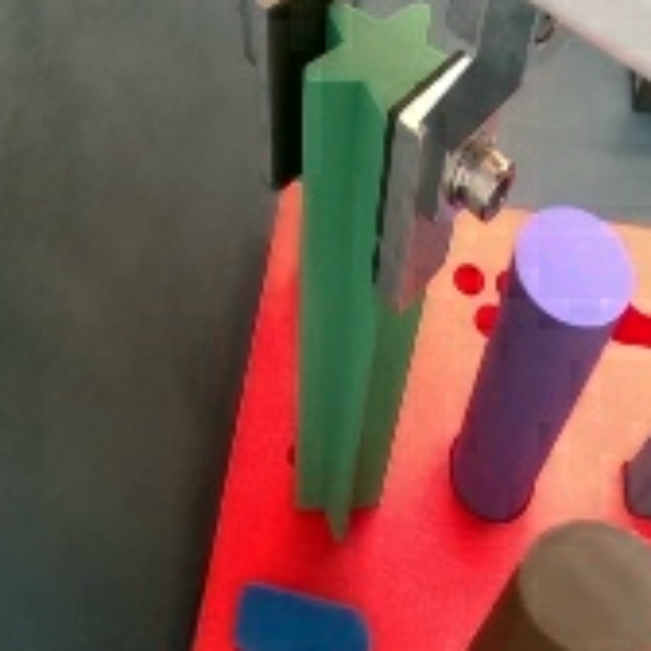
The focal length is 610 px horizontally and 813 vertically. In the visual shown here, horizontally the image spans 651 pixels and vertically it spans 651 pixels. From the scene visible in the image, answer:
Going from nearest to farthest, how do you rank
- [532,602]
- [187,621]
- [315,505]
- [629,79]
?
[532,602] < [315,505] < [187,621] < [629,79]

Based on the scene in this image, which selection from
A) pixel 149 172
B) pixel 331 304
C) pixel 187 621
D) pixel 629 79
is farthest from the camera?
pixel 629 79

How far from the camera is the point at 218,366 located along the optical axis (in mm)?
302

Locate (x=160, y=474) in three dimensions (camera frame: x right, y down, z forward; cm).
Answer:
(-7.3, 5.0, 26.7)

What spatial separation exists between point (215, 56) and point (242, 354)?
128mm

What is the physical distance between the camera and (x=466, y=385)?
268 mm

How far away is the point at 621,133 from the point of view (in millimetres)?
413

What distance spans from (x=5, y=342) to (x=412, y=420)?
16.4 cm

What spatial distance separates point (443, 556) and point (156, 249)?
16.5 cm

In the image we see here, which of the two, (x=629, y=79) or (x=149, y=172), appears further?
(x=629, y=79)

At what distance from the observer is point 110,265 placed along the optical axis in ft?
0.873

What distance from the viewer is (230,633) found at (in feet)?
0.728

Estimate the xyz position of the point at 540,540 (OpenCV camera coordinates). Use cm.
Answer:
(4.8, 3.6, 13.5)

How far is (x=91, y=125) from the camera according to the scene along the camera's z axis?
0.892 ft

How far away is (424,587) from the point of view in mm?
230

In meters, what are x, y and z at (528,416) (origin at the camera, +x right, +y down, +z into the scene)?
(0.064, 0.022, 0.193)

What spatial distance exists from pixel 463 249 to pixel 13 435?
0.684 feet

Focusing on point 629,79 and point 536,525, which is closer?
point 536,525

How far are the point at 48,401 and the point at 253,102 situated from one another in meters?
0.185

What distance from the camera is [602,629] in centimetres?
12.7

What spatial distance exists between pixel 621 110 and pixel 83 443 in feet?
1.255

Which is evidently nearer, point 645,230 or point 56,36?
point 56,36

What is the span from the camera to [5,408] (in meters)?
0.222
